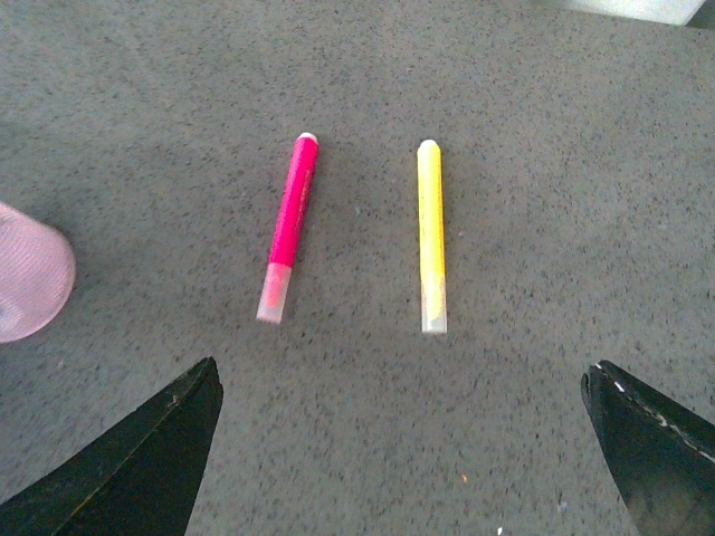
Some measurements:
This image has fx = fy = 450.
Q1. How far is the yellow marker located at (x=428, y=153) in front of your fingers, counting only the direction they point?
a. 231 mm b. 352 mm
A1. a

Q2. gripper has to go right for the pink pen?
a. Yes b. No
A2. b

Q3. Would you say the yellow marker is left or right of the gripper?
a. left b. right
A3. b

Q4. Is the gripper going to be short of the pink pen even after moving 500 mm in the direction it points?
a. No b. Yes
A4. a

